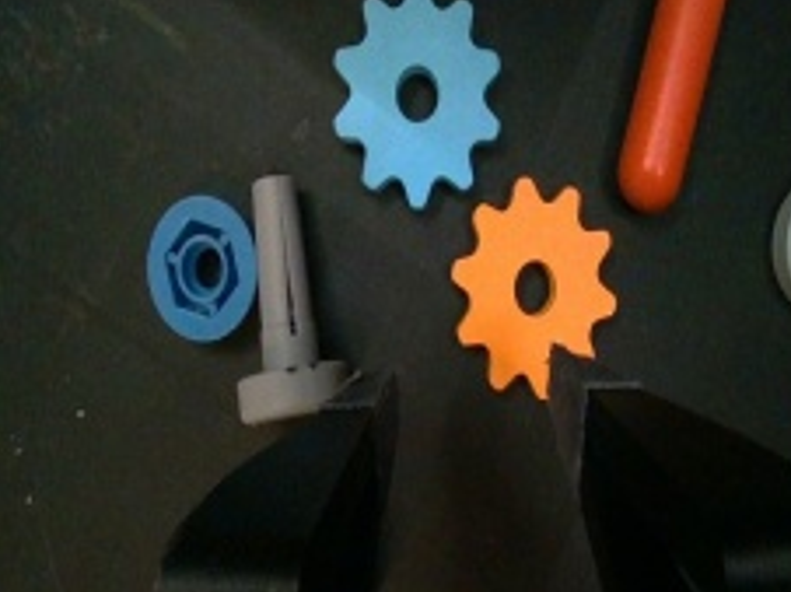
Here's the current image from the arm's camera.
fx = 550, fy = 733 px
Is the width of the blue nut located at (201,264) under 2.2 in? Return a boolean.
True
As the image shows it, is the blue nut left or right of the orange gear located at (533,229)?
Left.
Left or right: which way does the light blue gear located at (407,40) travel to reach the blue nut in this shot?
Left.
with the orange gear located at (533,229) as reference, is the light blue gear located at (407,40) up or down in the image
Up.
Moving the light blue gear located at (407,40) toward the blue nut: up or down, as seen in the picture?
Down.
